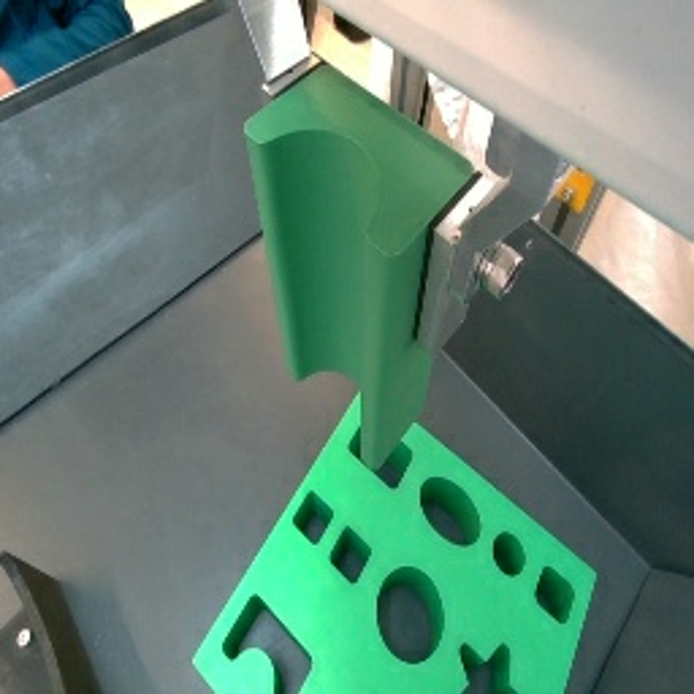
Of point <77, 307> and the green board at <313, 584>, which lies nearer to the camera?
The green board at <313, 584>, by the look of it.
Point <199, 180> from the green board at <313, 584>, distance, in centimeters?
About 37.4 centimeters apart.
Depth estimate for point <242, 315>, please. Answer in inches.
It's about 20.1 inches away.
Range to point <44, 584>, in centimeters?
About 35.1 centimeters.
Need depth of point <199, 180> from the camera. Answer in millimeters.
Depth: 511 millimeters.
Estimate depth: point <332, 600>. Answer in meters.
I'd estimate 0.327 meters.
